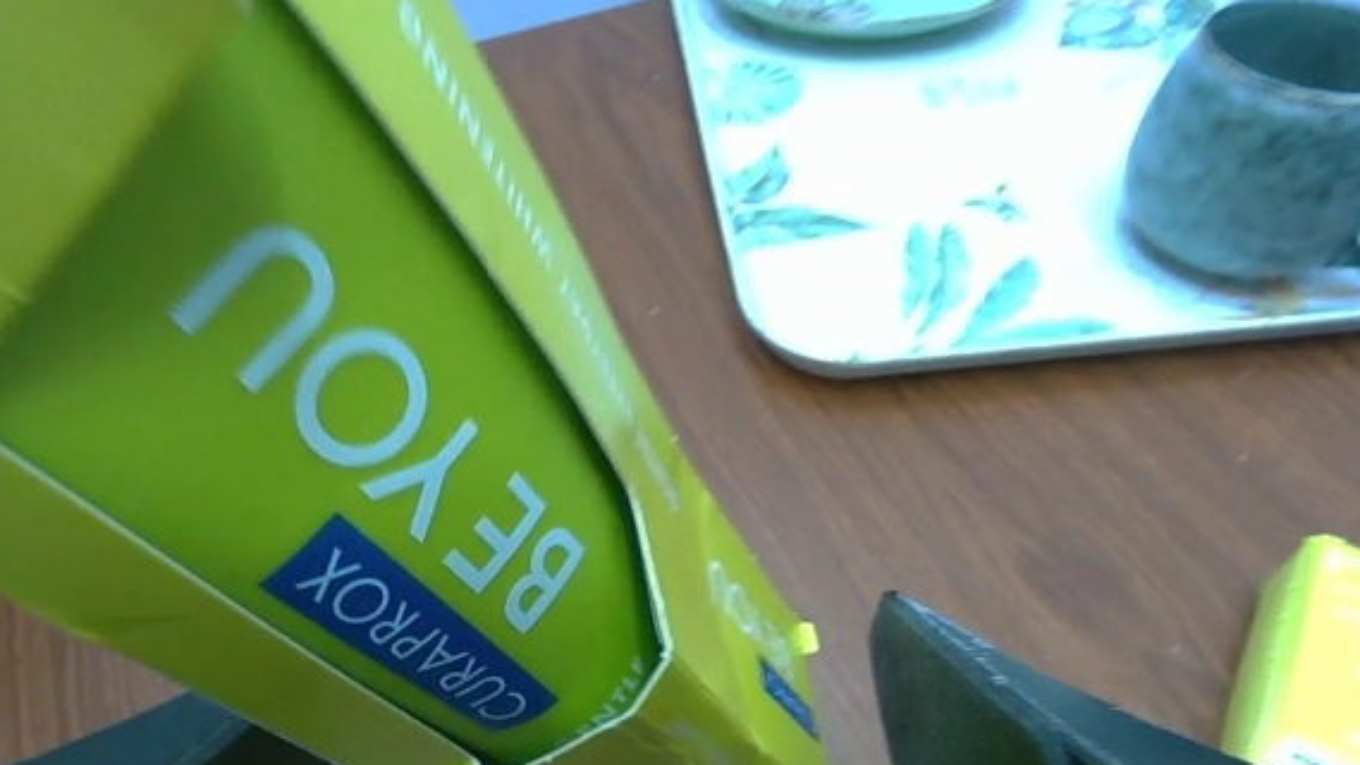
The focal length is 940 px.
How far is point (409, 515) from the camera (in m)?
0.067
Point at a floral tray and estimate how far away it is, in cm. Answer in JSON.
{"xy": [916, 190], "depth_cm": 45.1}
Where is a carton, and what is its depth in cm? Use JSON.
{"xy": [247, 371], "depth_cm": 5.6}
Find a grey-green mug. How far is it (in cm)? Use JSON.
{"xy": [1256, 166], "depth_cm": 34.5}
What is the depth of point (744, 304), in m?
0.395
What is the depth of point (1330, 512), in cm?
32.6
